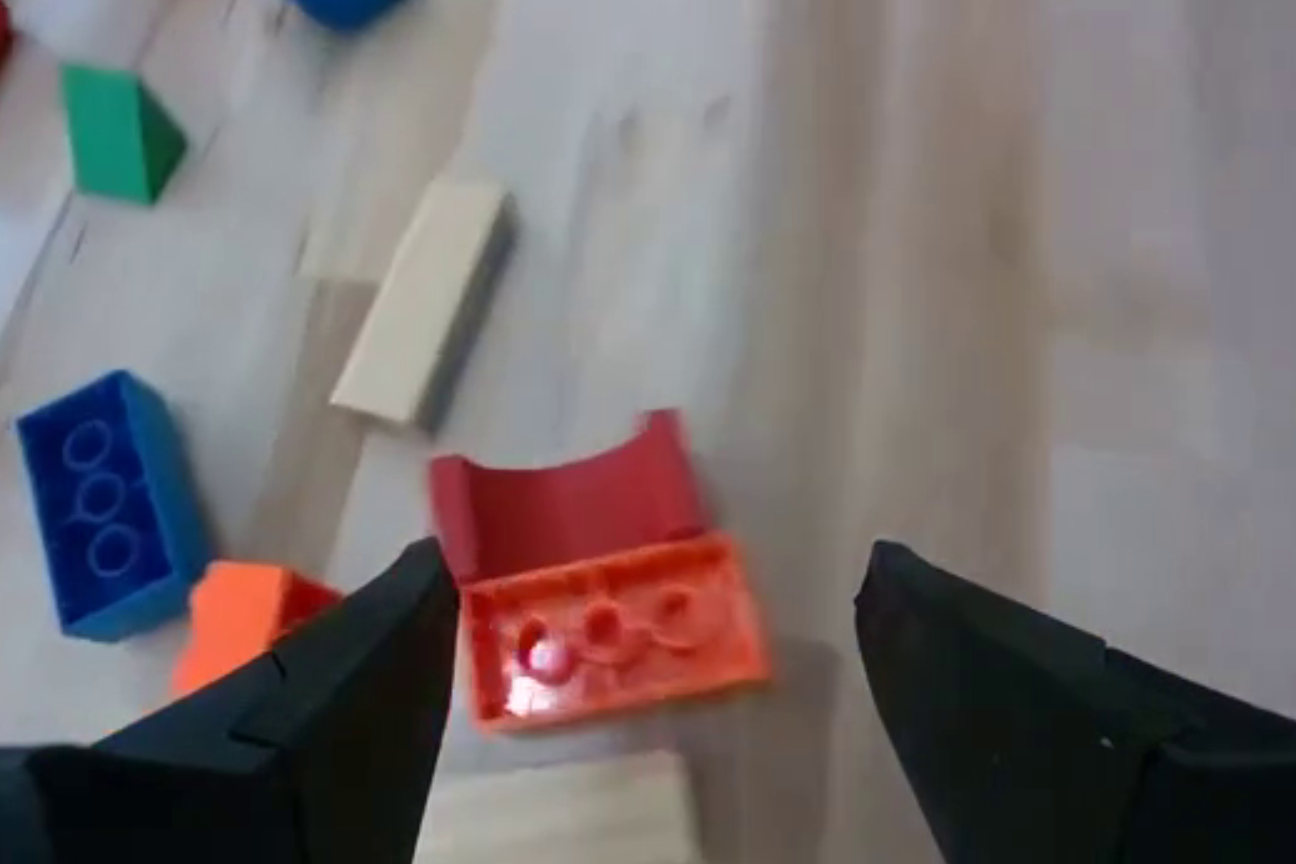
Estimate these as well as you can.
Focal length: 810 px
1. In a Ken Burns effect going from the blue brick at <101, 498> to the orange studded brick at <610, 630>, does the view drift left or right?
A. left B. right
B. right
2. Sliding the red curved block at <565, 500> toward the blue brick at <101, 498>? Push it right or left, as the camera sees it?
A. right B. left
B. left
